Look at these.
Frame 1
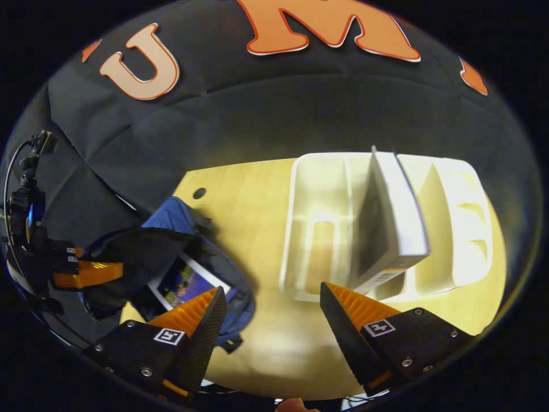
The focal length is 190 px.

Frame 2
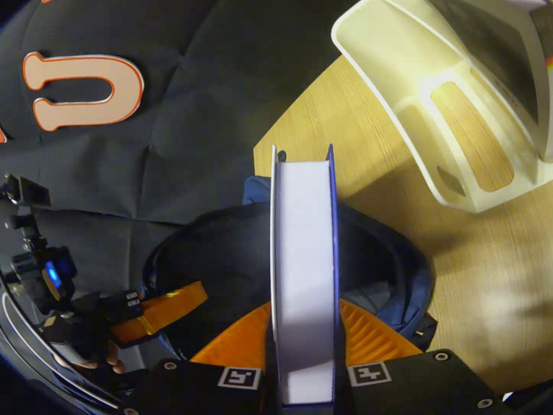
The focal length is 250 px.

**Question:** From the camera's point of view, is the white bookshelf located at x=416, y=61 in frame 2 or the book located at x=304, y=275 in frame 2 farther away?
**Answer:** The white bookshelf.

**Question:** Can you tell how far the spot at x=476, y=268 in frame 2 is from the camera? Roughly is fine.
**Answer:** Roughly 22 centimeters.

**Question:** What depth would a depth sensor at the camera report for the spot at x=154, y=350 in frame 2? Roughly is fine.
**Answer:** Roughly 73 centimeters.

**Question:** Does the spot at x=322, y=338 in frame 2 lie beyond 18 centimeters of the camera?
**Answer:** No.

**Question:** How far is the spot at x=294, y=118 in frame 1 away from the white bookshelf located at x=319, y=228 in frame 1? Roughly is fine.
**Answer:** Roughly 32 centimeters.

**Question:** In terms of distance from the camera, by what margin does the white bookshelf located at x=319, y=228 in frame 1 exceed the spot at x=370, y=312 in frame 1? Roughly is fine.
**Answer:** Roughly 32 centimeters.

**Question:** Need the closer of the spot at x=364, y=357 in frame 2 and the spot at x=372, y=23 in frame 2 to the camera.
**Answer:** The spot at x=364, y=357 in frame 2.

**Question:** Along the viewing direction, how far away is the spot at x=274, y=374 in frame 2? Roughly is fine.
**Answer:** Roughly 7 centimeters.

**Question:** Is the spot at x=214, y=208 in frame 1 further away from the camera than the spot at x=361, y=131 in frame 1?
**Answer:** Yes.

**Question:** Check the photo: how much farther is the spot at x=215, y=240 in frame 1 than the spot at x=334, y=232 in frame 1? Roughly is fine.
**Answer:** Roughly 7 centimeters.

